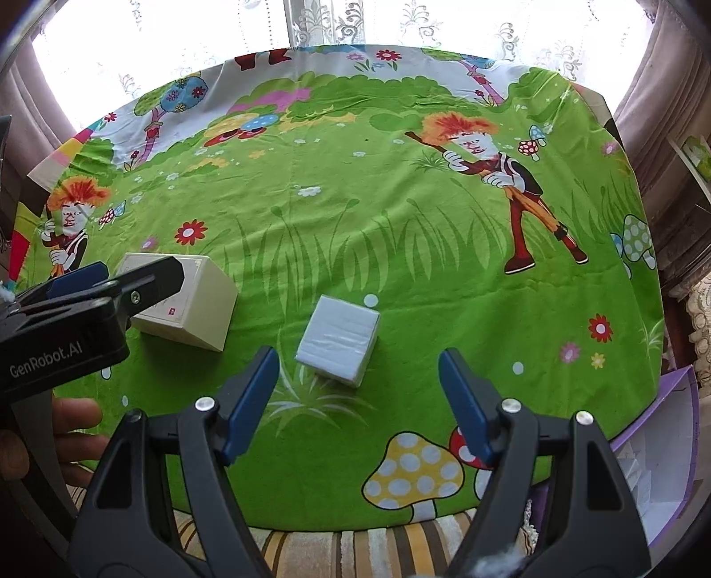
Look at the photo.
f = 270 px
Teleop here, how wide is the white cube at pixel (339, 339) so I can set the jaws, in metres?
0.036 m
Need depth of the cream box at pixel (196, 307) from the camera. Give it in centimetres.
14.5 cm
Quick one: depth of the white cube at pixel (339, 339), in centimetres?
13.8 cm
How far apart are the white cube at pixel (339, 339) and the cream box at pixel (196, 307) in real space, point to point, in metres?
0.090 m
